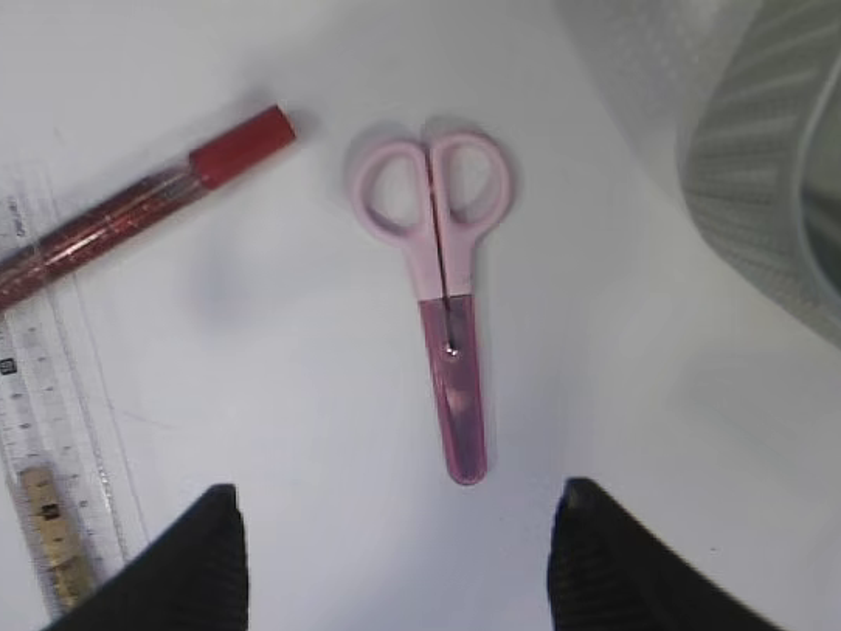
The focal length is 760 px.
(1) I'm the arm. In my wrist camera, how far is the red glue above or below where I'm pointing in mm? Use a full sentence.
Solution: Relative to where the jaws point in the wrist view, the red glue is 7 millimetres up.
(2) What forward distance along the gripper's pointing direction separates the fingertips from the red glue in mm? Use a full sentence.
Solution: To be level with the red glue, the gripper must still advance 137 millimetres.
(3) In which lateral direction, left or right, does the red glue sit relative to the gripper? Use a full sentence.
Solution: For alignment with the red glue, the direction of travel is left.
